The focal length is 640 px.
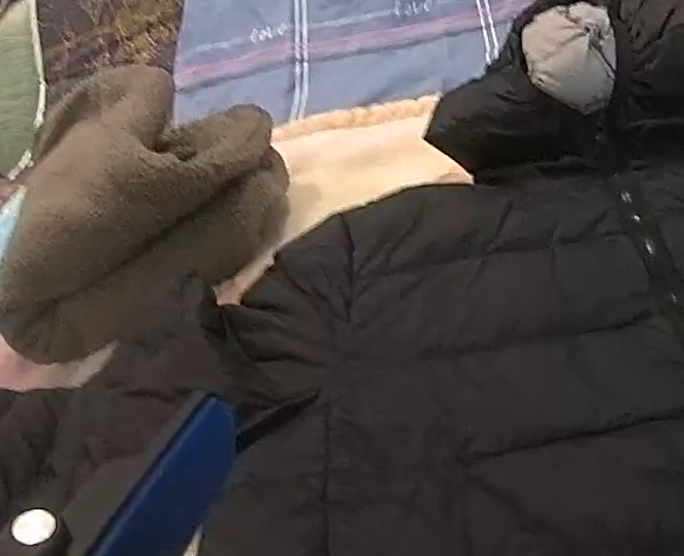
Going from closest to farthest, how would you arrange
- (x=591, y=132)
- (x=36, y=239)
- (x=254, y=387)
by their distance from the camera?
(x=254, y=387)
(x=591, y=132)
(x=36, y=239)

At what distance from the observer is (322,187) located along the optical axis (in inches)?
28.98

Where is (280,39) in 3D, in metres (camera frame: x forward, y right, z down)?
(1.031, -0.119, -0.401)

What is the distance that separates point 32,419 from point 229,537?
271mm

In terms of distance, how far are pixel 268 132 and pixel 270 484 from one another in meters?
0.424

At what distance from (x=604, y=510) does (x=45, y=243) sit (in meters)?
0.441

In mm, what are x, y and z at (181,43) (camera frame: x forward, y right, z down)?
(1089, -314, -417)

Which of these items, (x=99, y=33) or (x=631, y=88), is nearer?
(x=631, y=88)

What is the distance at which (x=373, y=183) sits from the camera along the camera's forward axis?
2.314 feet

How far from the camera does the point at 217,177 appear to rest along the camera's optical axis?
0.474 m

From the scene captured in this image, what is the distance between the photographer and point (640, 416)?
254mm

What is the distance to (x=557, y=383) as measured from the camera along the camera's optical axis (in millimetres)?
288

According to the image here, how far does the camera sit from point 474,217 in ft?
1.311

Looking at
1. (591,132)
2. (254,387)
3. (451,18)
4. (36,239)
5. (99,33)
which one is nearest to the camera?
(254,387)

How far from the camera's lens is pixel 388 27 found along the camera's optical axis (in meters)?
0.993

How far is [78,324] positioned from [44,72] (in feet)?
3.283

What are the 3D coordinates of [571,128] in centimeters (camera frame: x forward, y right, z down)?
(40.1, 15.4, -10.2)

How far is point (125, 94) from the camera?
598 mm

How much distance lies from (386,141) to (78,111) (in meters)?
0.370

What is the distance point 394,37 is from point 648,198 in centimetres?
72.3

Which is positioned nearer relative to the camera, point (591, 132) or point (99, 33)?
point (591, 132)

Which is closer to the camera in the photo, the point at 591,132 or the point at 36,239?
the point at 591,132

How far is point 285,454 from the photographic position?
0.310 meters
